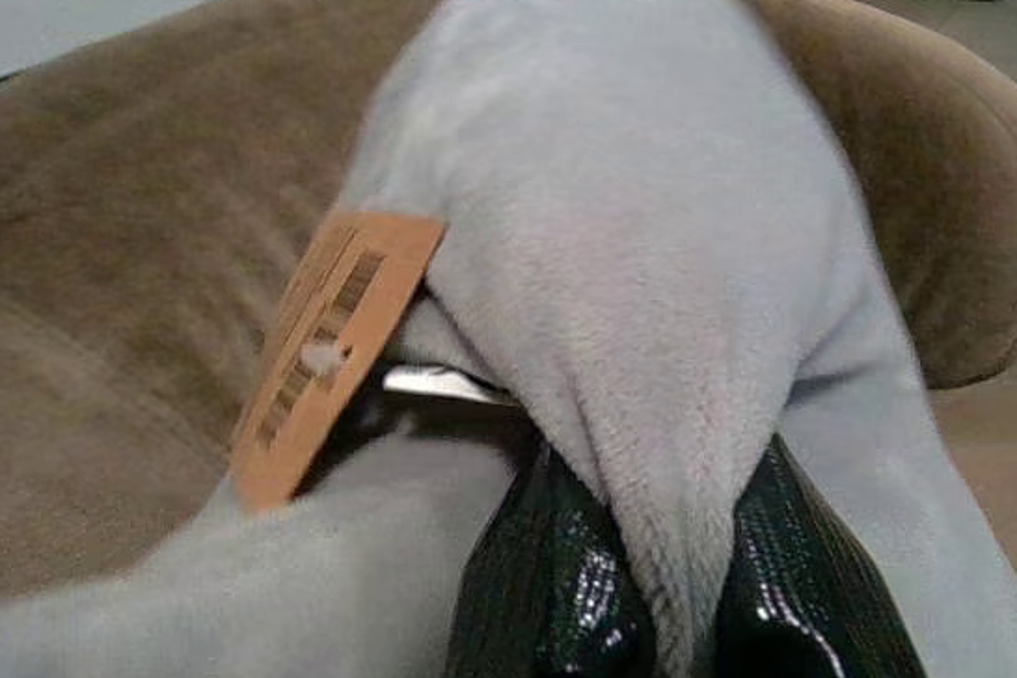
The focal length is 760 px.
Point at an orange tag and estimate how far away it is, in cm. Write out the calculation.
Pixel: (347, 297)
Endpoints: (239, 494), (392, 214)
Apparent span = sqrt((392 - 239)^2 + (494 - 214)^2) = 319 px
Physical span ≈ 4.9 cm
Depth = focal length * physical span / apparent span = 760 * 4.9 / 319 = 11.7 cm
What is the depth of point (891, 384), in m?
0.126
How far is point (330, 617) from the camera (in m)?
0.084
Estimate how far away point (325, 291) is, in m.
0.129
